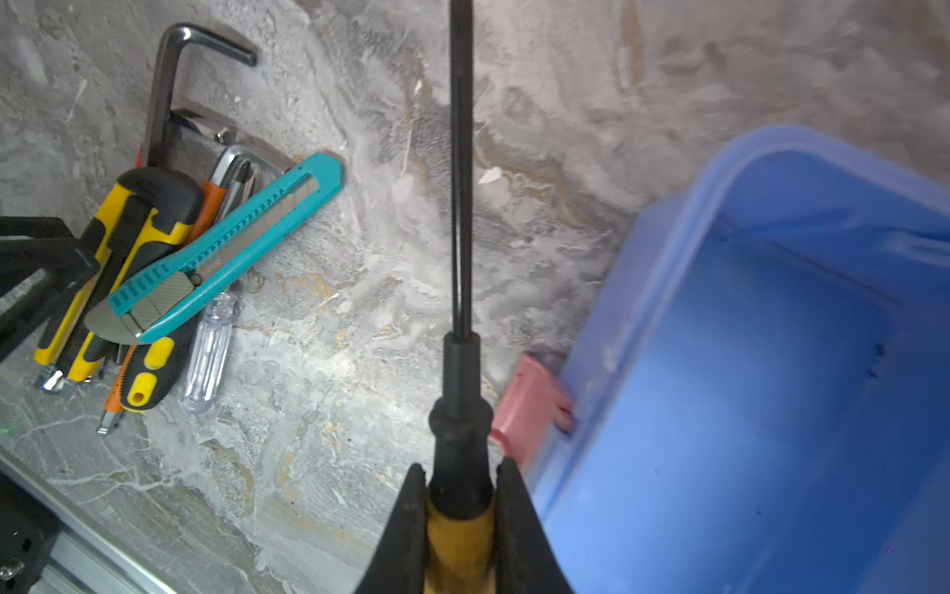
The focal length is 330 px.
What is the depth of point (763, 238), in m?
0.16
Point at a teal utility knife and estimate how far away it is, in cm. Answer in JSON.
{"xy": [166, 293], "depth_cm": 18.1}
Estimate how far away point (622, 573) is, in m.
0.19
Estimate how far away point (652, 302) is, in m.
0.11
